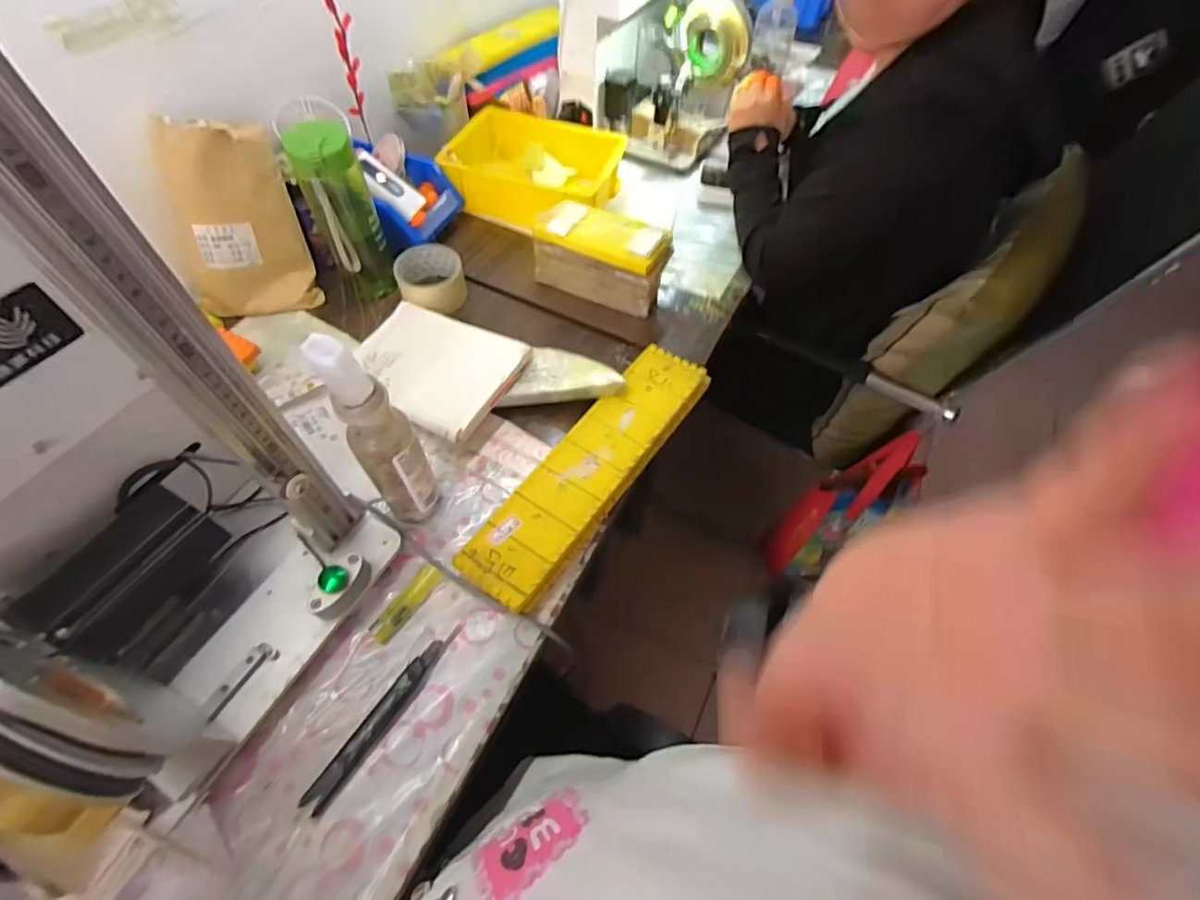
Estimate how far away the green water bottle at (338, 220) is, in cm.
62.1
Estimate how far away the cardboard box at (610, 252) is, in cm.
68.9
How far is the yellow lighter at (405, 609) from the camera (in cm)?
49.4
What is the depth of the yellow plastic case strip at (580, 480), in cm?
56.6
